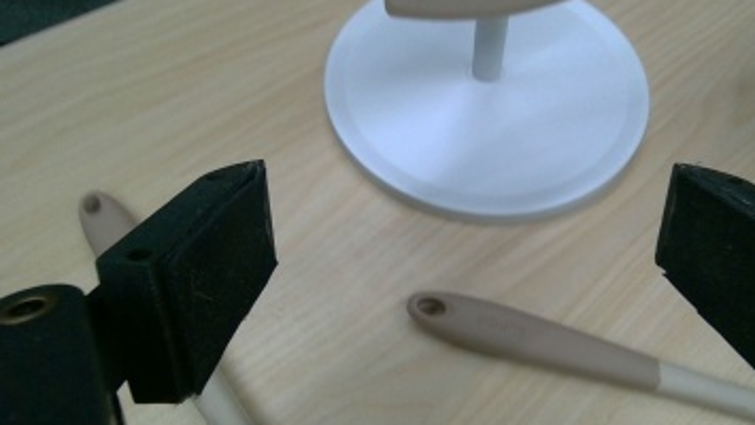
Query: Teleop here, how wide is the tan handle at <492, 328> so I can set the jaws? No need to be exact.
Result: 2 cm
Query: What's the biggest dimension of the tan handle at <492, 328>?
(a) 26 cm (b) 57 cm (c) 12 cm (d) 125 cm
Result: c
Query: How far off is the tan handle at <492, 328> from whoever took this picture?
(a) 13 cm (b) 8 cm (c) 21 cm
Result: c
